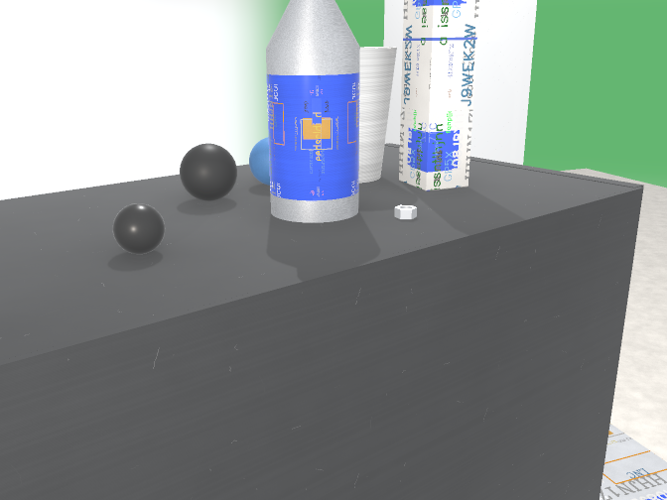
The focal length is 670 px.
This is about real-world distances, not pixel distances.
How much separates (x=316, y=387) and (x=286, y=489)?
0.195 feet

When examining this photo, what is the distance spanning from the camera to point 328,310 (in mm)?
353

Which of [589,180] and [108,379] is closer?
[108,379]

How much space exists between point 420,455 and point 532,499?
0.165 m

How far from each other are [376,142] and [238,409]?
0.290 m

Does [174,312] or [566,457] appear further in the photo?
[566,457]

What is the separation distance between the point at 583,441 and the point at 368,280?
1.048 feet

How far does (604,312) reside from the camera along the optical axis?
1.791 feet

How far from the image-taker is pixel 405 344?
400mm

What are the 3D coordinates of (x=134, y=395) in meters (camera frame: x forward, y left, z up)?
(0.291, 0.088, -0.064)

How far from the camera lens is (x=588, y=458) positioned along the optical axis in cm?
59.1

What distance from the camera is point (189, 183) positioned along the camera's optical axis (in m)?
0.482

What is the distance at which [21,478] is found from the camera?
26.7 cm

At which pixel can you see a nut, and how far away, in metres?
(405, 212), 0.447 metres

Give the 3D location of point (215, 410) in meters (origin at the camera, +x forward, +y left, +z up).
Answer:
(0.322, 0.057, -0.077)

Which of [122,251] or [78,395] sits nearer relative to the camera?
[78,395]

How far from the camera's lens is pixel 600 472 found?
0.613 metres

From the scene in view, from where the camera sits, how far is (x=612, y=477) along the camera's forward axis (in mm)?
770

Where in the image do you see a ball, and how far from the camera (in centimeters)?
(208,172), 47.6 centimeters
